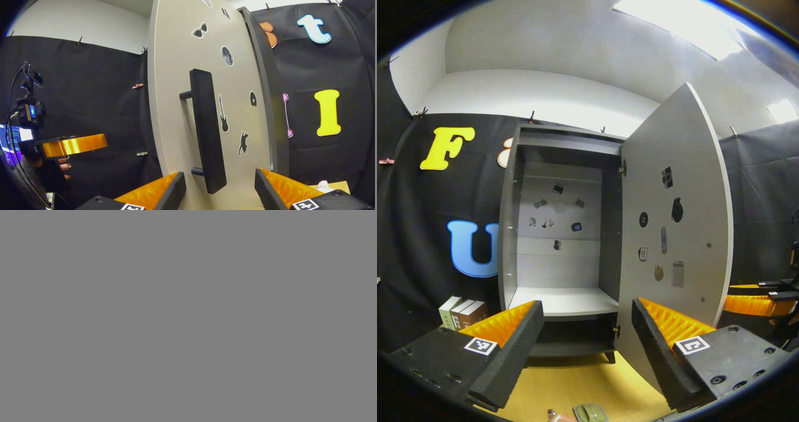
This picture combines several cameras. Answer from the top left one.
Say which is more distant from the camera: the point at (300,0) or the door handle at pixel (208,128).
the point at (300,0)
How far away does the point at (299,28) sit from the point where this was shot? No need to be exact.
644 mm
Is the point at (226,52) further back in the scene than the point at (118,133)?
nope
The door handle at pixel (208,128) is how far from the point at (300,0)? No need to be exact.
1258 mm
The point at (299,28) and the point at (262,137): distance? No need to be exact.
889 mm
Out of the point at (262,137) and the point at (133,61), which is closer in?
the point at (262,137)
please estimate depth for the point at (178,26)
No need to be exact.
177 mm
